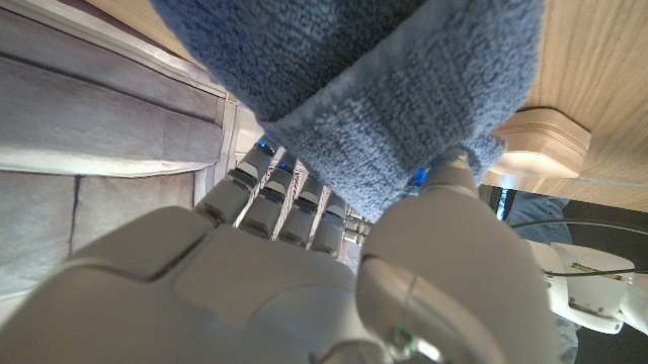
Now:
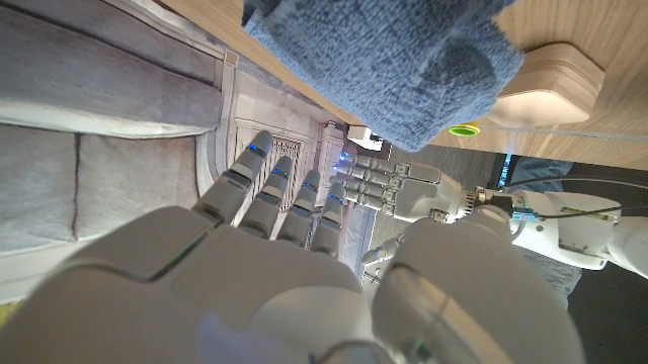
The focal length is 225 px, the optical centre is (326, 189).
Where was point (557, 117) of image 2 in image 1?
[548, 172]
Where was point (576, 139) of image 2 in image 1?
[570, 181]
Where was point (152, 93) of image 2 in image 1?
[154, 133]
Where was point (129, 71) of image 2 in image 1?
[132, 113]
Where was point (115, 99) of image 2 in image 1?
[118, 141]
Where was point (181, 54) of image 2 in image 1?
[185, 94]
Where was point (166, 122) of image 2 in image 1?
[166, 160]
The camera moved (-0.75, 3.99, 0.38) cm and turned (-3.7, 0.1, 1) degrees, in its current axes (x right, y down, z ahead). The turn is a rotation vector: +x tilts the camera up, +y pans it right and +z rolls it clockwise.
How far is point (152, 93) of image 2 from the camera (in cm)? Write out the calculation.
Match in image 1: (154, 133)
Lens distortion: small, but non-square pixels can throw off triangulation
Depth ≈ 37.9 cm
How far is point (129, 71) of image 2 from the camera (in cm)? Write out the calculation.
Match in image 1: (132, 113)
Lens distortion: small, but non-square pixels can throw off triangulation
Depth ≈ 34.9 cm
